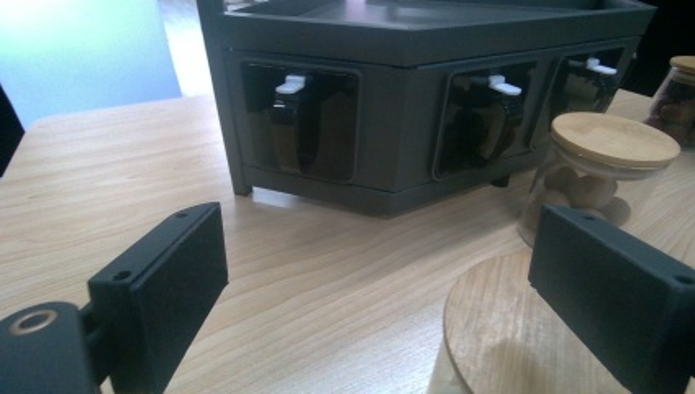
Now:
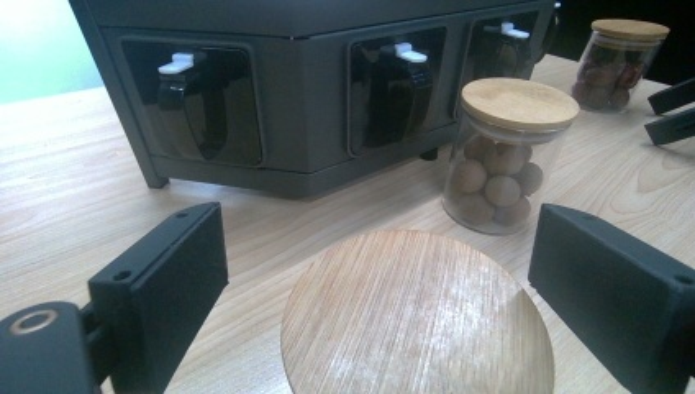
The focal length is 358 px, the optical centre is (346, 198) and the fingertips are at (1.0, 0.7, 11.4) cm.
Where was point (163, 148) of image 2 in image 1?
[256, 159]
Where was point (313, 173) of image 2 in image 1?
[397, 192]
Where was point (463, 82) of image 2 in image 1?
[548, 115]
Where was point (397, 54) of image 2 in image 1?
[490, 86]
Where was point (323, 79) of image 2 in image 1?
[421, 106]
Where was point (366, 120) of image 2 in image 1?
[448, 145]
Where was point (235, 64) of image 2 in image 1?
[339, 87]
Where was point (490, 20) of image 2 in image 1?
[577, 56]
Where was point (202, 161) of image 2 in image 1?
[296, 174]
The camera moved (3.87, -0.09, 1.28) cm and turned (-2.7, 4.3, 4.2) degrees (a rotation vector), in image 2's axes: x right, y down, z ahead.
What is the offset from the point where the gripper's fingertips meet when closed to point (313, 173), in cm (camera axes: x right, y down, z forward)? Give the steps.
Match in image 1: (397, 192)
Lens distortion: small
Corrected for the turn = (397, 192) rotated by (2.7, -4.3, -4.2) degrees = (369, 172)
Shift in x = 369 - 313 = 56 px
Pixels from centre = 369 - 346 = 23 px
Depth = (focal length * move right - pixels from centre * move ahead) / shift = (358 * 3.87 - 23 * 1.28) / 56 = (1385.46 - 29.44) / 56 = 1356.02 / 56 = 24.2 cm
Right of the camera = (x - centre x) * depth / focal length = (313 - 346) * 24.2 / 358 = -2.2 cm
Down from the camera = (y - centre y) * depth / focal length = (173 - 198) * 24.2 / 358 = -1.7 cm
Offset = (right, down, depth) - fingertips = (-2.2, -1.7, 24.2) - (1.0, 0.7, 11.4) = (-3.2, -2.4, 12.8) cm
Between the fingers? no
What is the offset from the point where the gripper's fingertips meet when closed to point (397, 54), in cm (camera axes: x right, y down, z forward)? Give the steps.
Match in image 1: (490, 86)
Lens distortion: small
Corrected for the turn = (490, 86) rotated by (2.7, -4.3, -4.2) degrees = (453, 61)
Shift in x = 453 - 397 = 56 px
Pixels from centre = 453 - 346 = 107 px
Depth = (focal length * move right - pixels from centre * move ahead) / shift = (358 * 3.87 - 107 * 1.28) / 56 = (1385.46 - 136.96) / 56 = 1248.5 / 56 = 22.3 cm
Right of the camera = (x - centre x) * depth / focal length = (397 - 346) * 22.3 / 358 = 3.2 cm
Down from the camera = (y - centre y) * depth / focal length = (54 - 198) * 22.3 / 358 = -9.0 cm
Offset = (right, down, depth) - fingertips = (3.2, -9.0, 22.3) - (1.0, 0.7, 11.4) = (2.2, -9.7, 10.9) cm
Between the fingers? no
